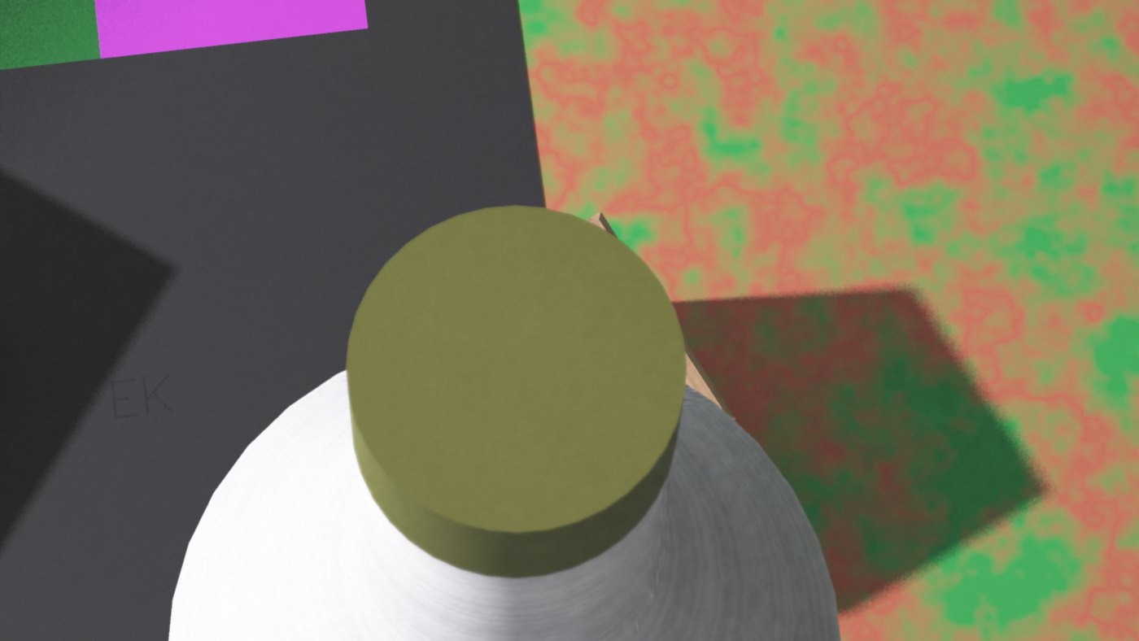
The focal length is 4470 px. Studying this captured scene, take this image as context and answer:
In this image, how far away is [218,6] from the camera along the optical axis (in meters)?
0.724

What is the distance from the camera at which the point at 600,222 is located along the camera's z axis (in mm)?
663

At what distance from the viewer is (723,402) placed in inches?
25.85

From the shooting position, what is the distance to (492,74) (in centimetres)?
72.2

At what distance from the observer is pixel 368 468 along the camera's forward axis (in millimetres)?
398

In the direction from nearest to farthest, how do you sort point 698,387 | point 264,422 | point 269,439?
point 269,439 → point 698,387 → point 264,422

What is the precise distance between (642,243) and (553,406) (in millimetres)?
322

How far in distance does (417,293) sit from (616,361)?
0.019 metres

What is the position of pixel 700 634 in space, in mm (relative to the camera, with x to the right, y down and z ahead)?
(14, 33, 465)

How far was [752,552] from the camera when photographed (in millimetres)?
482

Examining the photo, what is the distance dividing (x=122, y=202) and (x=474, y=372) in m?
0.327

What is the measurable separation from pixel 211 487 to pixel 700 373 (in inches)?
3.50

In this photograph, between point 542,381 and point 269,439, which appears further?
point 269,439

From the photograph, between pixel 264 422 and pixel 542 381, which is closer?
pixel 542 381

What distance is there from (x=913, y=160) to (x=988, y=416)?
0.044 metres

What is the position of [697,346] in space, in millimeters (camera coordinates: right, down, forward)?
(20, 4, 709)

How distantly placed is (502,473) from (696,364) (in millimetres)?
268

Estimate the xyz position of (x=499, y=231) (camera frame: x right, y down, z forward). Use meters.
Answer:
(-0.006, -0.008, 0.397)

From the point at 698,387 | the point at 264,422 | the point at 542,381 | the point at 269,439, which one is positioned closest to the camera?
the point at 542,381

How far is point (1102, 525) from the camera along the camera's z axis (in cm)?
70.2

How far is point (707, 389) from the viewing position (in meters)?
0.656

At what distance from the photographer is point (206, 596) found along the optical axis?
494 mm

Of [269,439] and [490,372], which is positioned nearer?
[490,372]
